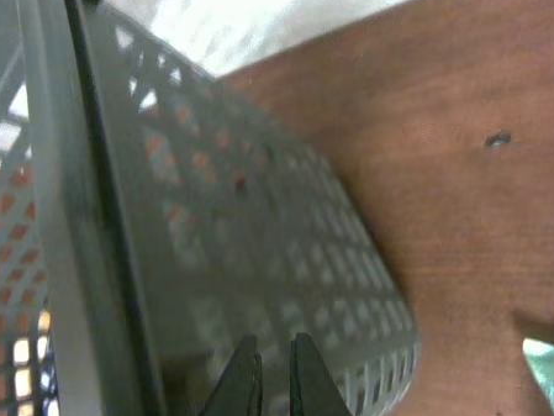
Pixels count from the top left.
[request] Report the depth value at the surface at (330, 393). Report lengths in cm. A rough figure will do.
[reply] 7
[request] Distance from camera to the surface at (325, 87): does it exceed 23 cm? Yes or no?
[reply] yes
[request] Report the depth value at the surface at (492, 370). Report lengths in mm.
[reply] 272
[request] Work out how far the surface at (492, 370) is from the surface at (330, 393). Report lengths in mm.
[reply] 262
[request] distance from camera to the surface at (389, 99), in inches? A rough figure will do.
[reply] 14
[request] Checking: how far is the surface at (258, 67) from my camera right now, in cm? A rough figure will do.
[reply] 47
